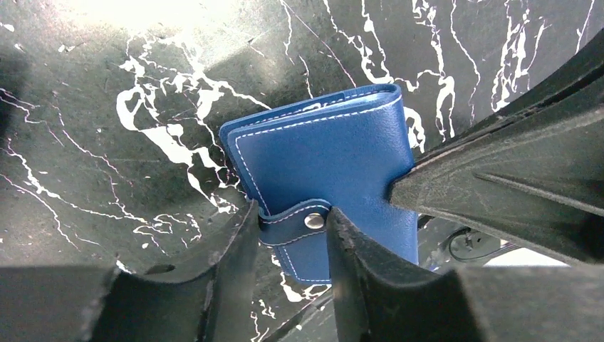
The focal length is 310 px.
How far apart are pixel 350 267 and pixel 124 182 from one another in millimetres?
140

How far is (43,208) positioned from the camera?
155mm

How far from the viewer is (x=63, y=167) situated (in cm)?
15.2

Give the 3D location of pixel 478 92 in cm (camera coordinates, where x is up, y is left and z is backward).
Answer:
(7.0, -15.6, -26.1)

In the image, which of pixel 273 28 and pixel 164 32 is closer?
pixel 164 32

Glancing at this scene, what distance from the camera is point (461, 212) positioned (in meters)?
0.131

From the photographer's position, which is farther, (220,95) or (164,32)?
(220,95)

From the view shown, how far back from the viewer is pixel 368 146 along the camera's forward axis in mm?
127

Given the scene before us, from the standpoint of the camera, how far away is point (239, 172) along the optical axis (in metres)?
0.140

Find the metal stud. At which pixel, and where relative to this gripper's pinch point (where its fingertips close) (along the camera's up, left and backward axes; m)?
(314, 221), offset (-0.004, -0.011, 0.007)

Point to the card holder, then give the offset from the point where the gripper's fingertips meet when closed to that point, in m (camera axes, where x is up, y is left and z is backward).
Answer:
[328,153], offset (0.026, -0.016, 0.019)

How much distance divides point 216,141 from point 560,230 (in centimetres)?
16.8

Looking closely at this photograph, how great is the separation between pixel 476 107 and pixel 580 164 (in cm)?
18.0

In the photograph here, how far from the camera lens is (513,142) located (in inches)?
4.27

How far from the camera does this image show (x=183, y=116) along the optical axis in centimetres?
16.8

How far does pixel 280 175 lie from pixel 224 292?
0.071m

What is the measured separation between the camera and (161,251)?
0.626 ft

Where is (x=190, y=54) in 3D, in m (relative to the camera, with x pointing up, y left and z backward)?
(0.062, 0.055, -0.158)

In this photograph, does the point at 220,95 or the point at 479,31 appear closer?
the point at 220,95
